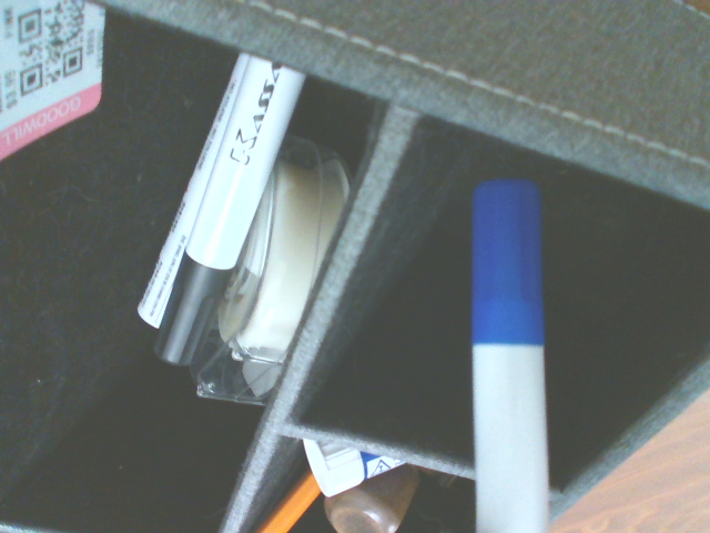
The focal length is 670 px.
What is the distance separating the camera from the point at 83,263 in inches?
6.71

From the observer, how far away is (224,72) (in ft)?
0.602

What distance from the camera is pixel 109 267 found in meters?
0.182

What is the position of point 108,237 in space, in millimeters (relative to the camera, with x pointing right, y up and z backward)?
(-64, 6, -174)

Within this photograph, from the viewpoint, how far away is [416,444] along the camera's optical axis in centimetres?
14.8

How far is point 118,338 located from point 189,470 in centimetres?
4.9

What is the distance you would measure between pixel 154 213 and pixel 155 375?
0.070 metres

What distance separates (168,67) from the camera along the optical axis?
161 millimetres

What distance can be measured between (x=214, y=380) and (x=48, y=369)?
0.045 m

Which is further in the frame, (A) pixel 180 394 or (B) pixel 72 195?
(A) pixel 180 394

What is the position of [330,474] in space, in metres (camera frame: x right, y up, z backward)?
(-0.007, -0.054, -0.171)

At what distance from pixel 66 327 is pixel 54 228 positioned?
3.7 cm

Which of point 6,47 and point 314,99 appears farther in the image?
point 314,99

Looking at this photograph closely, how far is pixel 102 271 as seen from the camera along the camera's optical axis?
18.0 centimetres

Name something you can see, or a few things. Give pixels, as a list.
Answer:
- holder [345,278]
- white pen [226,189]
- clear tape roll [284,278]
- marker [508,366]

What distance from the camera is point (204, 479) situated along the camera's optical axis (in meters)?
0.218

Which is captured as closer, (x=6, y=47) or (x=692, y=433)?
(x=6, y=47)

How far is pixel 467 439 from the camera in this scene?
0.153 meters
